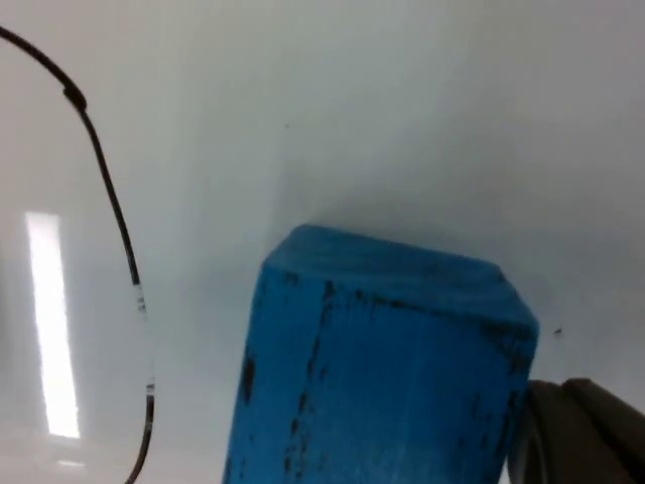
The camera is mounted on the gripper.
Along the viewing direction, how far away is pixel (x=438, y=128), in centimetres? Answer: 14.4 cm
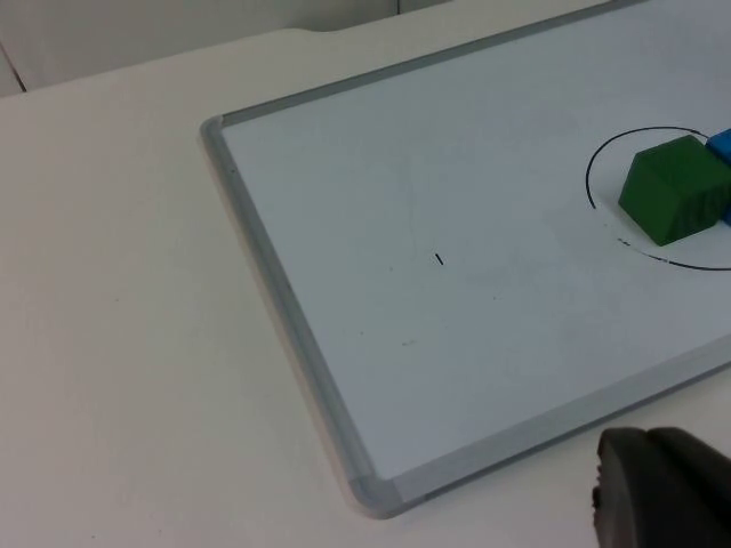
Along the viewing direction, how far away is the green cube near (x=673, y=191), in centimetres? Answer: 46.9 cm
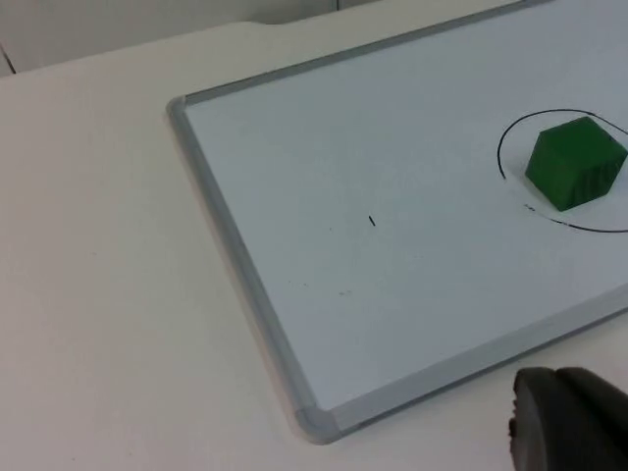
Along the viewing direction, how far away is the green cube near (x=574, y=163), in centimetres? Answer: 47.1 cm
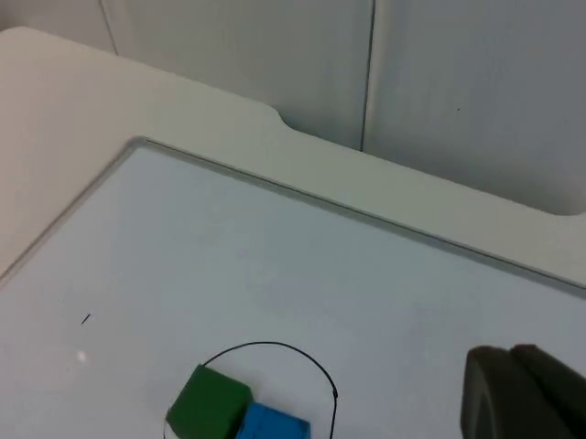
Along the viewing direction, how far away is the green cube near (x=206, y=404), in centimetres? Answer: 43.4 cm
